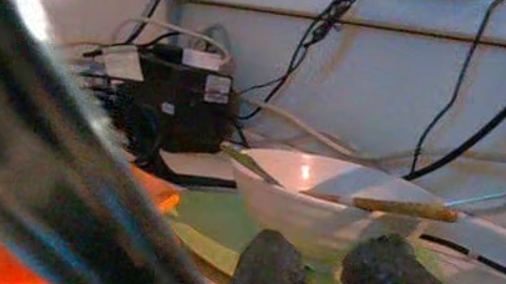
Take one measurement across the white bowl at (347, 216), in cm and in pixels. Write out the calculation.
True span ≈ 11.8 cm
Endpoints: (238, 189), (411, 232)
Span in the image = √((411 - 238)² + (232 - 189)²) = 178 px
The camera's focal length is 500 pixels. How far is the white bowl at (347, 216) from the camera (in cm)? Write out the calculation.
Depth = focal length × true span / span in the image = 500 × 11.8 / 178 = 33.1 cm
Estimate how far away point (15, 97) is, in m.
0.043
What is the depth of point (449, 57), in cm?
46.3
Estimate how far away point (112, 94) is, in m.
0.627
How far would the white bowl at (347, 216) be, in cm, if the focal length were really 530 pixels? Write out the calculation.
Depth = focal length × true span / span in the image = 530 × 11.8 / 178 = 35.1 cm
